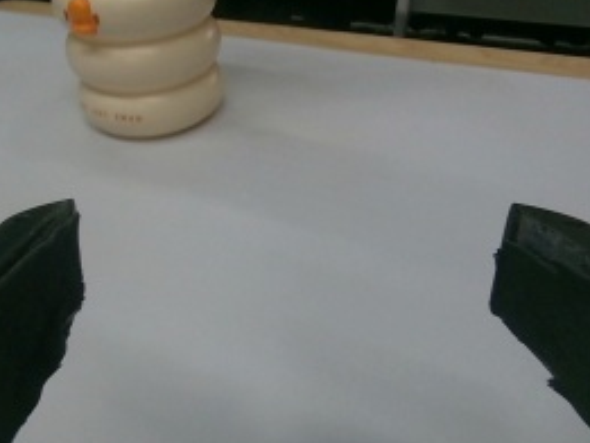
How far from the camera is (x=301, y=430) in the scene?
0.567 ft

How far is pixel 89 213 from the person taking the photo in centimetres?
25.8

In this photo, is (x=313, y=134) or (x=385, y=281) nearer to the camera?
(x=385, y=281)

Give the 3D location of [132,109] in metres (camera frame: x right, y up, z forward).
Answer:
(-0.102, 0.070, 0.295)

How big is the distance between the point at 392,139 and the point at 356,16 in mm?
1634

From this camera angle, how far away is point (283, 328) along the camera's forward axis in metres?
0.20

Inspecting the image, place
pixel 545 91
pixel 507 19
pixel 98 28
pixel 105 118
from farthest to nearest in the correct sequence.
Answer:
pixel 507 19 > pixel 545 91 > pixel 105 118 > pixel 98 28

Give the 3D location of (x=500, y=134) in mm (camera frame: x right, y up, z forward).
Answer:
(127, 55, 322)

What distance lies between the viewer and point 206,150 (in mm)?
307

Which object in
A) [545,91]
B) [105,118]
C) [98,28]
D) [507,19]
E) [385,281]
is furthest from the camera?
[507,19]

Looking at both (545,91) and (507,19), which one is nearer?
(545,91)

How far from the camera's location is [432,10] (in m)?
1.64

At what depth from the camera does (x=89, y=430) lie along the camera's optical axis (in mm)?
168

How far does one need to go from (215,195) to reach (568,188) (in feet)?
0.62

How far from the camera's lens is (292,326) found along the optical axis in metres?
0.21

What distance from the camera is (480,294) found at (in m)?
0.22

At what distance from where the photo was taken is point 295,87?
14.75 inches

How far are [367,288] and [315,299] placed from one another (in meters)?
0.02

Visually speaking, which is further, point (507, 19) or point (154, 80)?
point (507, 19)

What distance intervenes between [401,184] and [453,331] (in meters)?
0.10

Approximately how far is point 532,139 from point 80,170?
27.8cm

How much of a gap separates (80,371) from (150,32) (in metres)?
0.19

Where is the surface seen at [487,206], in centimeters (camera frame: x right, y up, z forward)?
(9.8, 0.8, 26.7)
